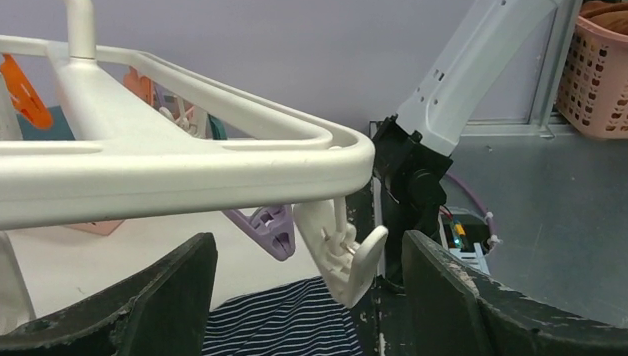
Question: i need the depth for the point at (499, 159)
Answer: 684 millimetres

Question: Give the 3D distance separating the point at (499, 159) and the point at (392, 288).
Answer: 326 millimetres

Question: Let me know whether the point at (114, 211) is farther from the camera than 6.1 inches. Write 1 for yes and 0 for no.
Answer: 0

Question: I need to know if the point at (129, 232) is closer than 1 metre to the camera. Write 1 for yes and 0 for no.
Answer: 1

